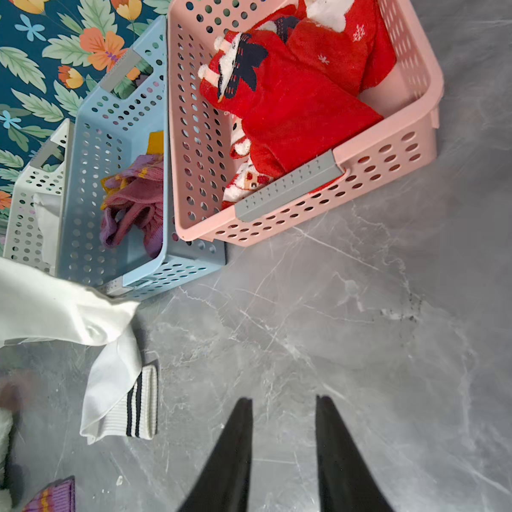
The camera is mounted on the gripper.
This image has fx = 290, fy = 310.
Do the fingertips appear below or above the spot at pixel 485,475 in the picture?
Above
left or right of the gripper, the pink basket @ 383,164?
Right
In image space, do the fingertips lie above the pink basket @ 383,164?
No
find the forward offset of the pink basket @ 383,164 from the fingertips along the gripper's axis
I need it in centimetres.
About 14.8 centimetres
